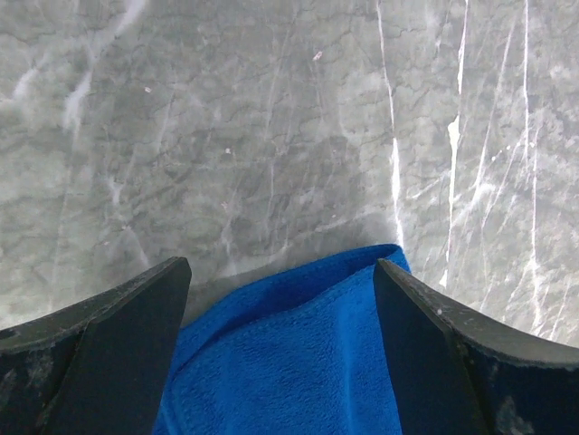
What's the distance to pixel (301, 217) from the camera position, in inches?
7.2
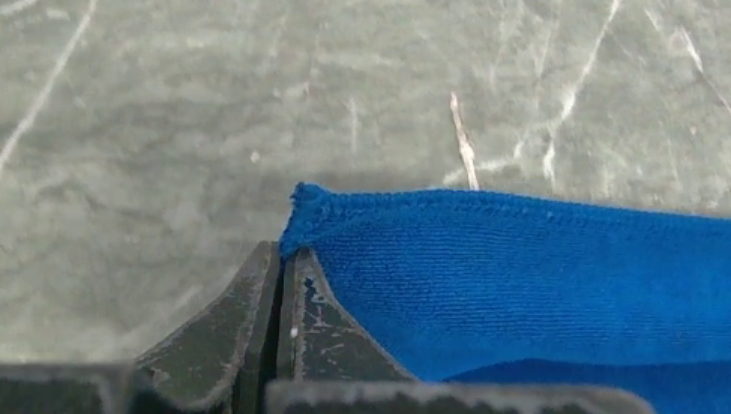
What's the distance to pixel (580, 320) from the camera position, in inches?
8.7
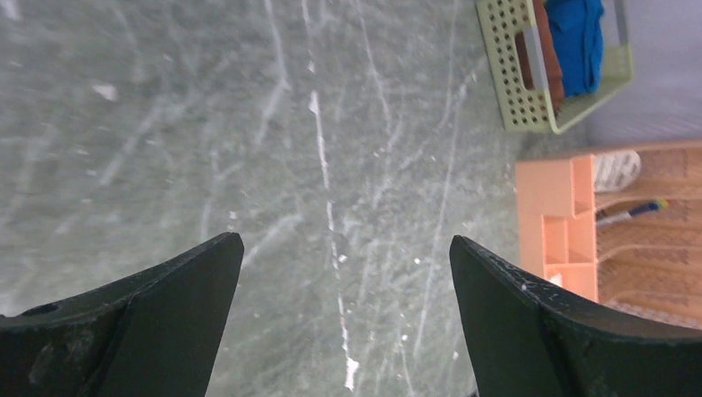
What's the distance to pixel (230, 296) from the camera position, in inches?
5.4
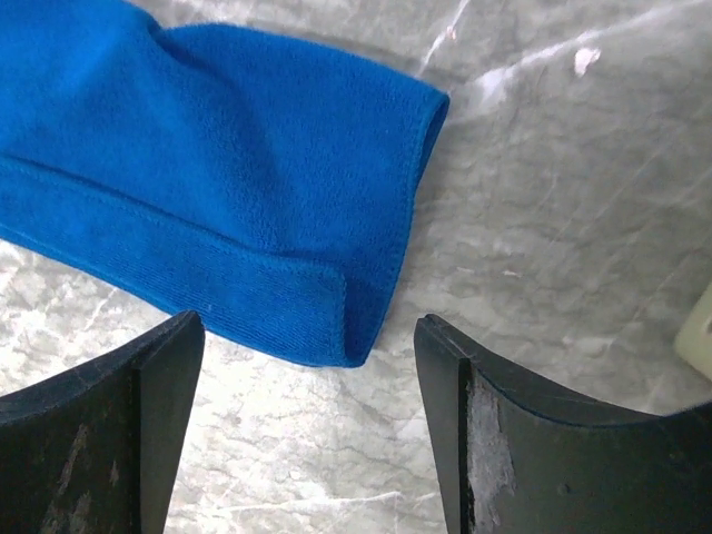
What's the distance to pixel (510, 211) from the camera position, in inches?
7.4
